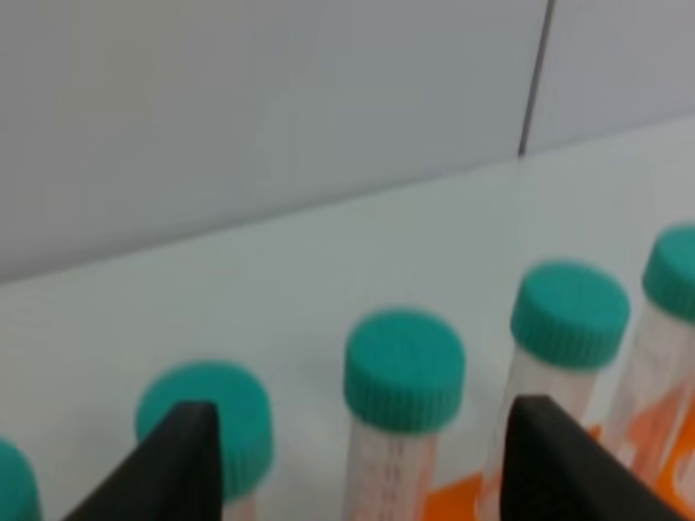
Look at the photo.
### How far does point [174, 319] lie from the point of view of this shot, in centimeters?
28.4

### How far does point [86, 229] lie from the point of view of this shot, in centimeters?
30.1

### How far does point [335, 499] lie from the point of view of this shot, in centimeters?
23.0

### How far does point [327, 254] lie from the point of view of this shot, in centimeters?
32.5

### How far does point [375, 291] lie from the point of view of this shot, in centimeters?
30.9

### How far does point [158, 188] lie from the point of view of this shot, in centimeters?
30.8

